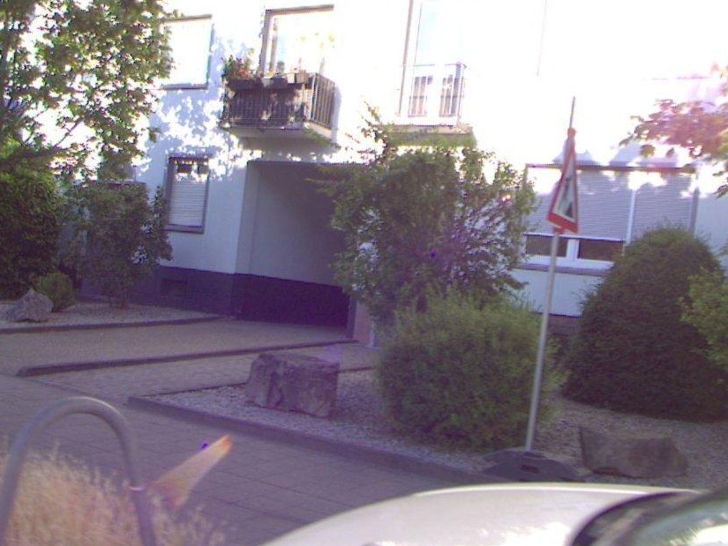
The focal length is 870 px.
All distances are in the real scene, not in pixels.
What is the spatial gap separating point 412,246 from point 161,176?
10232mm

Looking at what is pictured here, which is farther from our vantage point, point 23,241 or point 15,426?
point 23,241

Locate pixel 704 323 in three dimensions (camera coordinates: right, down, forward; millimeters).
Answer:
(3878, 561, 9909)

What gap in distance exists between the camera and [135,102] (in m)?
15.7

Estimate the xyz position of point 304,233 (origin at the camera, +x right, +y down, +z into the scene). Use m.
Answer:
(-1.36, -0.86, 19.99)

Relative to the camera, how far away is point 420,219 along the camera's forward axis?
33.9 feet

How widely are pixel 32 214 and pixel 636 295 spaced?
1306 cm

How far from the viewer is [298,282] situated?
65.1 ft

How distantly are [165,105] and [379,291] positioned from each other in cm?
1072

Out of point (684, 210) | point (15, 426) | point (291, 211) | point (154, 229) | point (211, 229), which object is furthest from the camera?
point (291, 211)

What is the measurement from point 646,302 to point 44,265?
13484 millimetres

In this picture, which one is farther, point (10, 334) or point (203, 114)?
point (203, 114)

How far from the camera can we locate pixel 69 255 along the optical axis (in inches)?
676

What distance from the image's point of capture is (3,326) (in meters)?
13.5

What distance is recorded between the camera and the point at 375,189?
9.82 metres

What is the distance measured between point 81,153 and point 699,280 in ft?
38.1

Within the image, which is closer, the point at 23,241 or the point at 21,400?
the point at 21,400

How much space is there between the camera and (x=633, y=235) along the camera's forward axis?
1372cm

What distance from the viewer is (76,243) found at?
16.6 m

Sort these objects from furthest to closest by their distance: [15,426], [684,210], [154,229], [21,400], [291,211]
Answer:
[291,211] → [154,229] → [684,210] → [21,400] → [15,426]

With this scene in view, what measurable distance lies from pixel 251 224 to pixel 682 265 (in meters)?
9.65

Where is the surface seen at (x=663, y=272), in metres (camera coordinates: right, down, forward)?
(3.73, 0.00, 10.87)

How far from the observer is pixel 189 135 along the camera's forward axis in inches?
738
